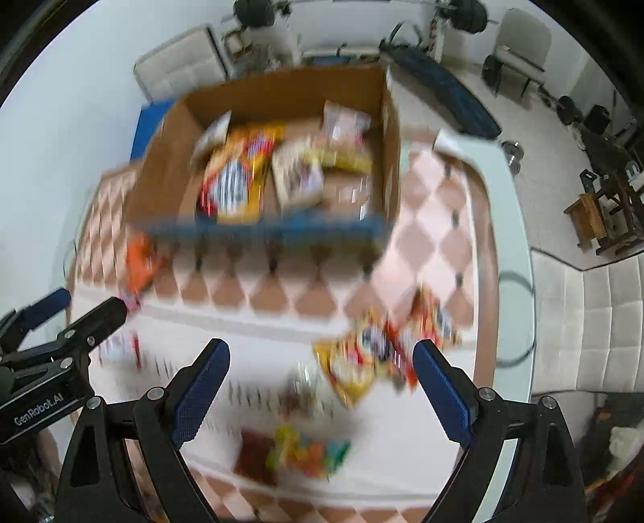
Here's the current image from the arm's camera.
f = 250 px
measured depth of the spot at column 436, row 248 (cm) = 30.5
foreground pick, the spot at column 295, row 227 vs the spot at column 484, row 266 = spot at column 295, row 227
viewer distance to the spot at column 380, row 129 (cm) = 34.4
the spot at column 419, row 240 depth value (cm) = 31.0
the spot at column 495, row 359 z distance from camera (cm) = 26.3
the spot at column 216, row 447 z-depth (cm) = 28.4
